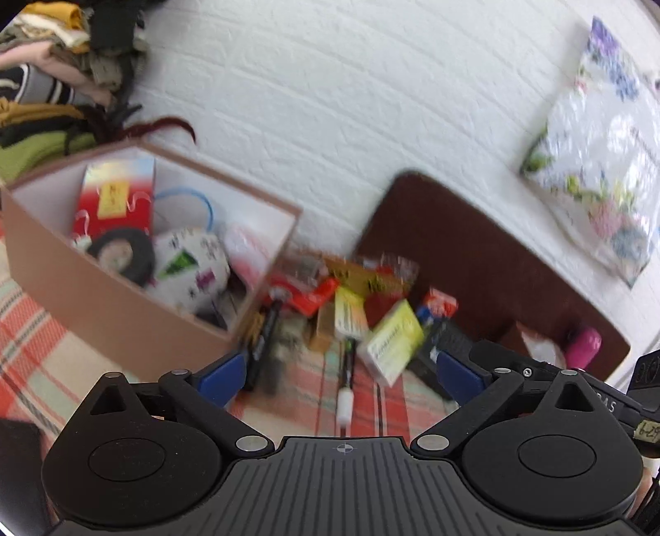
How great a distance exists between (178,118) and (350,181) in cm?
31.0

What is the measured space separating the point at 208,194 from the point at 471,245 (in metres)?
0.424

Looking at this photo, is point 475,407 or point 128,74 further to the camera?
point 128,74

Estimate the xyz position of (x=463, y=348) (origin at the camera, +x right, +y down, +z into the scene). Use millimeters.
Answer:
(190, 109, 451)

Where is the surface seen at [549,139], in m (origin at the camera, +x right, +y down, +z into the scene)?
(0.333, -0.224, 0.375)

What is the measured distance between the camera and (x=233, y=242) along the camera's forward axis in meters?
0.339

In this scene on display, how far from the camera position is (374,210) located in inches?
18.99

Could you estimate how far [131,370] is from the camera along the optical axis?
0.229 m

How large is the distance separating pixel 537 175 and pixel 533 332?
0.327 m

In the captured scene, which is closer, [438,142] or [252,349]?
[252,349]

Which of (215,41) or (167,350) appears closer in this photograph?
(167,350)

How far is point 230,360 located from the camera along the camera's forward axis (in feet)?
0.384

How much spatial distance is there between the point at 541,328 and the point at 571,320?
8.8 centimetres

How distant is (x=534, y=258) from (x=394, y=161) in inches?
12.37

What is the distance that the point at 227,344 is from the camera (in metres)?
0.191

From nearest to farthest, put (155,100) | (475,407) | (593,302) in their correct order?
(475,407), (155,100), (593,302)

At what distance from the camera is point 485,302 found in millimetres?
535

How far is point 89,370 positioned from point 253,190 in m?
0.307

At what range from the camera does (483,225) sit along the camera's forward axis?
47.1 cm

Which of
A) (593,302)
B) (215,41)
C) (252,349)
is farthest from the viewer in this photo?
(593,302)

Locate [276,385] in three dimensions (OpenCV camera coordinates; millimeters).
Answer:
(-72, 116, 317)

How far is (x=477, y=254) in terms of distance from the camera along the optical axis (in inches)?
19.45

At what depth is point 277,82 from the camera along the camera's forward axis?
0.392m
